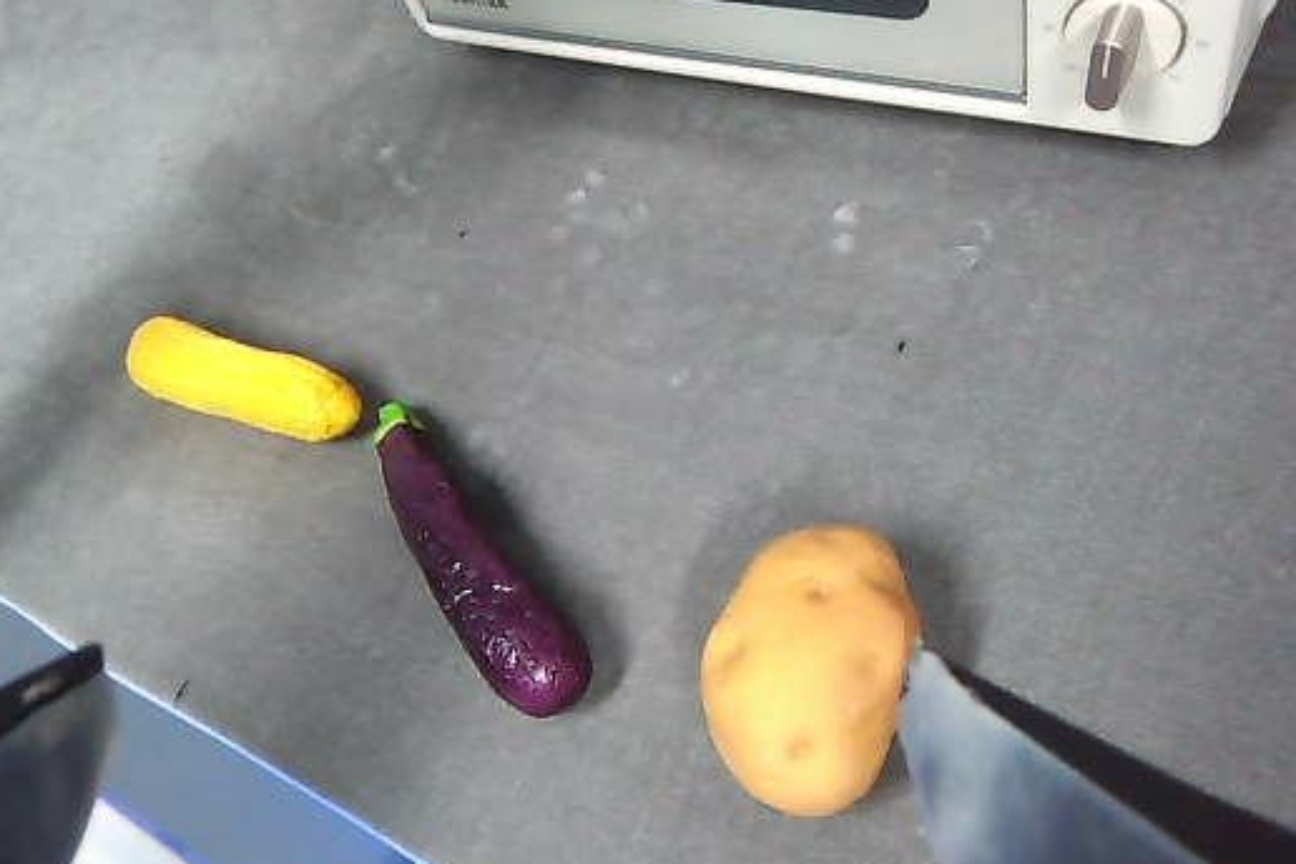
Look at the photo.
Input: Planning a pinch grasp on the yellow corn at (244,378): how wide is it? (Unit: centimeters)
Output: Close to 3.5 centimeters.
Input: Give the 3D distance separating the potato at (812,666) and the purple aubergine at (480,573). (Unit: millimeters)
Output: Estimated: 131 millimeters.
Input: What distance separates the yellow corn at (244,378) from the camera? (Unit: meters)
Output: Maybe 0.516 meters.
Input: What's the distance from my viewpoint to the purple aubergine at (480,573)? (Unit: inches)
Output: Around 16.6 inches.
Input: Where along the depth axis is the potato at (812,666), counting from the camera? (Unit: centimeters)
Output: I'd say 34.3 centimeters.
